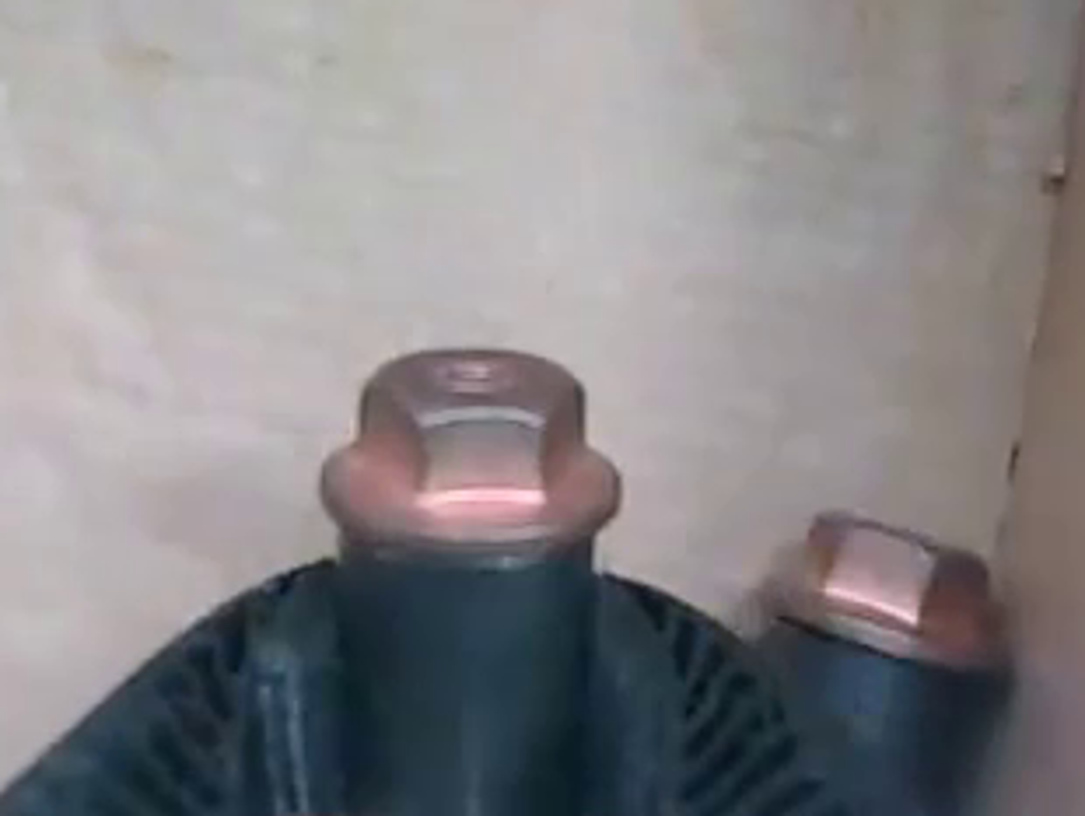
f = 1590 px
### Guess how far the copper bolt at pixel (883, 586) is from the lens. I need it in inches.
5.7 inches

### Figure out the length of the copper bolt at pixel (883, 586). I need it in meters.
0.021 meters

